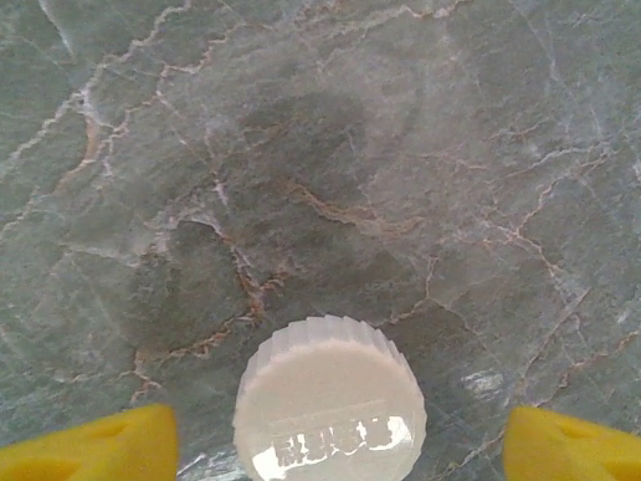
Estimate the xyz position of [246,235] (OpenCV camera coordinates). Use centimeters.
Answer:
(-1.6, -0.1, 10.8)

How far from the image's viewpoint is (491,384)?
0.118 m

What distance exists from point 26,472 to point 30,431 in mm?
50

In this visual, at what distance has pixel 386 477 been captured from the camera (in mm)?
104

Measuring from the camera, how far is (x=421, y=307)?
0.113 meters

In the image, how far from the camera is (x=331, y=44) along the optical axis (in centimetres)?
10.1

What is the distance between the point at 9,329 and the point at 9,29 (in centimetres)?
6.3

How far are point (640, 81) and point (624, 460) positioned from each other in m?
0.083

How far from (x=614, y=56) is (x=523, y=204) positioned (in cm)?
3.8

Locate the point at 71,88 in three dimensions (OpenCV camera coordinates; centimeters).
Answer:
(-5.1, -3.1, 10.1)

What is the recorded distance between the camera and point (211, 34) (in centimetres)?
10.0

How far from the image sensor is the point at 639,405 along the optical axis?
0.121m

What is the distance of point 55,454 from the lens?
2.82 inches

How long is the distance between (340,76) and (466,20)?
0.029 meters

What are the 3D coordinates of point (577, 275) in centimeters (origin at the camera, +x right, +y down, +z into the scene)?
(6.2, 0.8, 11.4)

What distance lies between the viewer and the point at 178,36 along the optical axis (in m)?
0.100

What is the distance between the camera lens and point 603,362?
0.388 ft

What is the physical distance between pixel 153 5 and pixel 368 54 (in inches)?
1.74
